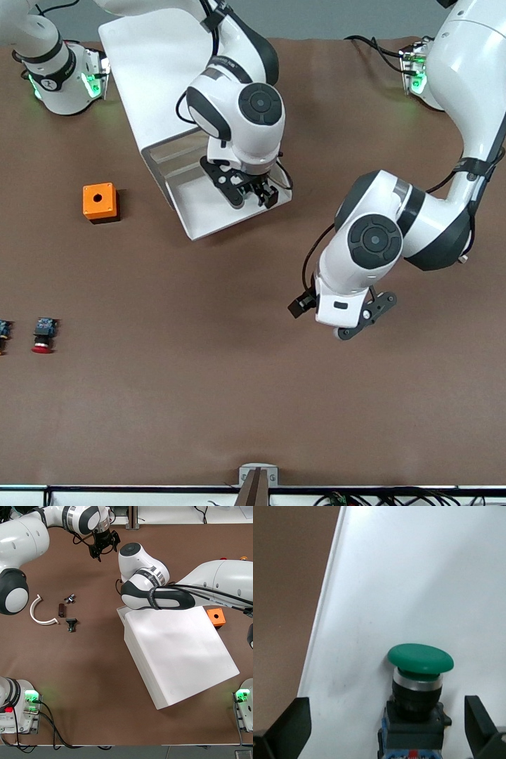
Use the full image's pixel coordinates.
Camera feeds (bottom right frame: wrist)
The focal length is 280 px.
Please say if the button near <417, 711> is on the left or right of the tool. Tell me briefly.
Right.

